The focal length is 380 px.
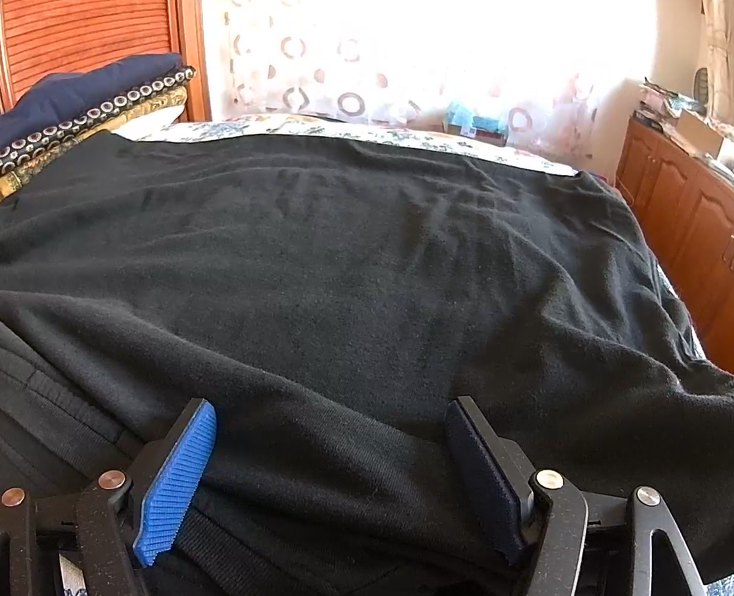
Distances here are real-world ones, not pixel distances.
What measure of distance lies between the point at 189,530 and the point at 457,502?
7.6cm

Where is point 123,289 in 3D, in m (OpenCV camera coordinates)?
(-0.123, -0.005, 0.162)

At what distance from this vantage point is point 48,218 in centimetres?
18.7

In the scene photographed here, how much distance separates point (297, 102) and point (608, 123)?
1786mm

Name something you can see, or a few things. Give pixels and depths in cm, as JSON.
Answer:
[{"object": "large black sweater", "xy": [339, 269], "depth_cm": 17.9}]

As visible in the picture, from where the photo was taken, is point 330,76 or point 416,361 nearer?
point 416,361

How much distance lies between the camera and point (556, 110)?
1637 mm

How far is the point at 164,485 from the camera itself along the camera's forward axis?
6.7 centimetres

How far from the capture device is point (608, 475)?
0.293ft

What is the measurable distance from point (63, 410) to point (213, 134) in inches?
14.66

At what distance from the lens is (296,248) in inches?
7.52

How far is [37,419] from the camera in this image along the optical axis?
0.096 meters

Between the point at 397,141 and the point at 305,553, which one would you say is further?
the point at 397,141

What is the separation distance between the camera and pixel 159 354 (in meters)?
0.116

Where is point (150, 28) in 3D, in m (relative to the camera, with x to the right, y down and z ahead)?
(-0.675, -0.901, 0.836)

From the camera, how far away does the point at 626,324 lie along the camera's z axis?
0.488 ft

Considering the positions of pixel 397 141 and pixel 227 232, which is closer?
pixel 227 232

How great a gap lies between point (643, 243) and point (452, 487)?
210 mm
